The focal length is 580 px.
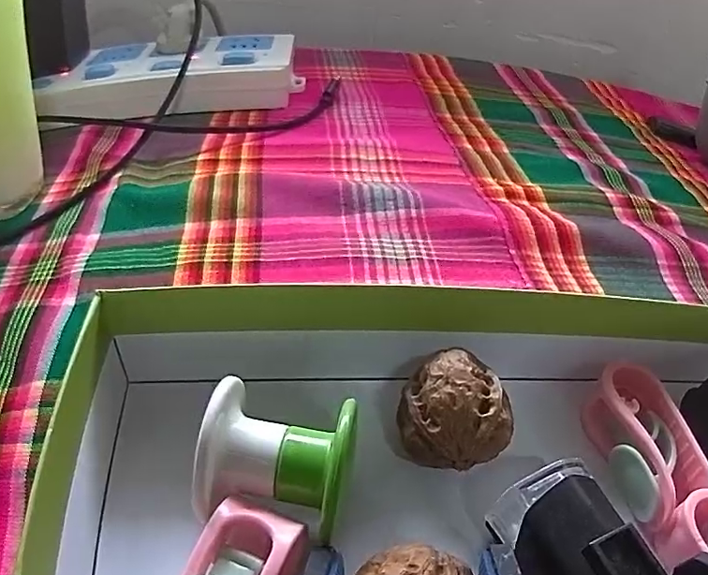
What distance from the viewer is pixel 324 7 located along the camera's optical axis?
0.469 m

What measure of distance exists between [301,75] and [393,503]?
304 mm

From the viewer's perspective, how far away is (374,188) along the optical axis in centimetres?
24.8

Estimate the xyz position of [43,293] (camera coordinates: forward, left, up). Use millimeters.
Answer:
(192, 114, 3)

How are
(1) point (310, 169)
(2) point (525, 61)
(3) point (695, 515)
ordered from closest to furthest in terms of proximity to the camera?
1. (3) point (695, 515)
2. (1) point (310, 169)
3. (2) point (525, 61)

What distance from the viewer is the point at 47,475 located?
0.101 m

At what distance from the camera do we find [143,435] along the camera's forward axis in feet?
0.479

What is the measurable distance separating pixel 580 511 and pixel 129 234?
189 mm

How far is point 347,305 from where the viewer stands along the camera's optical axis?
147mm

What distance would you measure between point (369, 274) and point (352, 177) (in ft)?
0.234

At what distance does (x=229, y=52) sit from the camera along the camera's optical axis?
1.029 ft

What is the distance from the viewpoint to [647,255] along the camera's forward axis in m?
0.231

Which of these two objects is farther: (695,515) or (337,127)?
(337,127)

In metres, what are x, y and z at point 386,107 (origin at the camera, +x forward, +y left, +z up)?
(0.333, -0.017, 0.108)

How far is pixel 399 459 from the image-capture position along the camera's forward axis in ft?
0.478

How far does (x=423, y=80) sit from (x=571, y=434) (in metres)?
0.290

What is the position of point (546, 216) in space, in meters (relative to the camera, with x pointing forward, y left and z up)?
(0.239, -0.081, 0.033)

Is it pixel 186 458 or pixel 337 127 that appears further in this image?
pixel 337 127

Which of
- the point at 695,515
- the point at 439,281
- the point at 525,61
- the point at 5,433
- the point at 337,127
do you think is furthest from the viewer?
the point at 525,61

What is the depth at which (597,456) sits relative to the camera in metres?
0.149

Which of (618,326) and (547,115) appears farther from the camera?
(547,115)

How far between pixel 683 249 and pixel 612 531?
17.7 centimetres

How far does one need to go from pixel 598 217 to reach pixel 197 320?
194 mm
